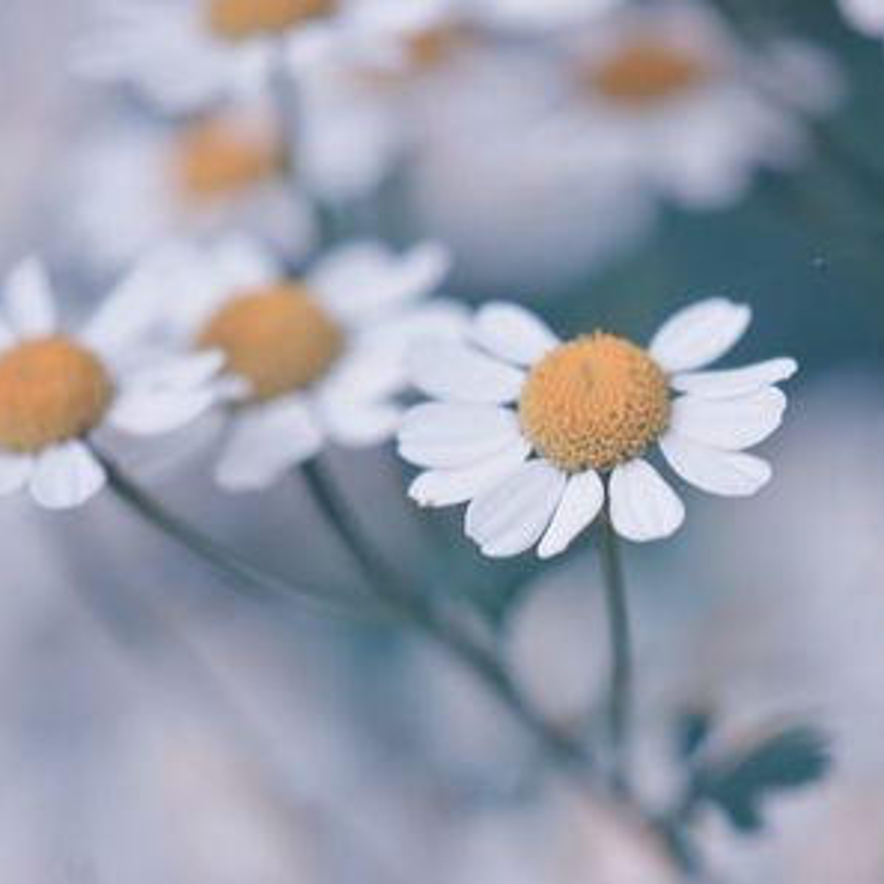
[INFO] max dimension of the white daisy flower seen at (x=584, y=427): 0.020 m
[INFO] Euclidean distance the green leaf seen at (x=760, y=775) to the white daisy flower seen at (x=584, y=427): 0.026 m
